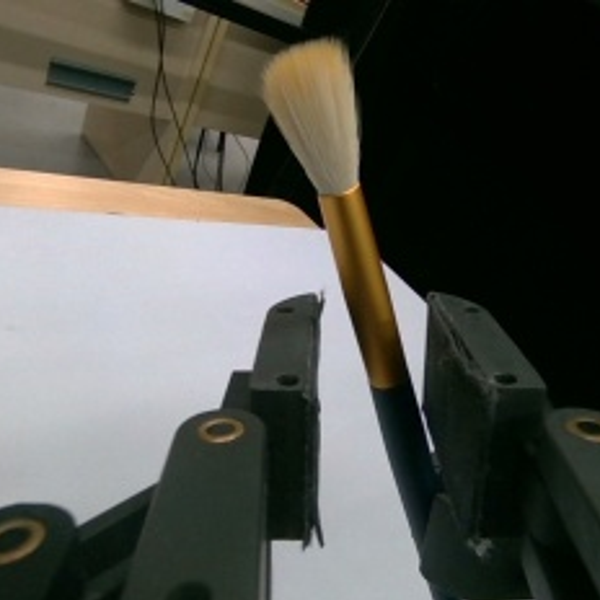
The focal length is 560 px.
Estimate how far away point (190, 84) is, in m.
1.534
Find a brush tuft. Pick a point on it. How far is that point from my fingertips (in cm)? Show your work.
Where the fingertips would meet: pixel (363, 347), depth ≈ 11.4 cm
Brush tuft: pixel (309, 99), depth ≈ 7.3 cm
Forward = object depth − fingertip depth = 7.3 − 11.4 = -4.1 cm
Right of the fingertips ≈ -1.0 cm
Down from the fingertips ≈ -3.5 cm
Straight-line distance = √(forward² + right² + down²) = √((-4.1)² + (-1.0)² + (-3.5)²) = 5.5 cm
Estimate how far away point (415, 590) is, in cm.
26.7
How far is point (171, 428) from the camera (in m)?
0.285
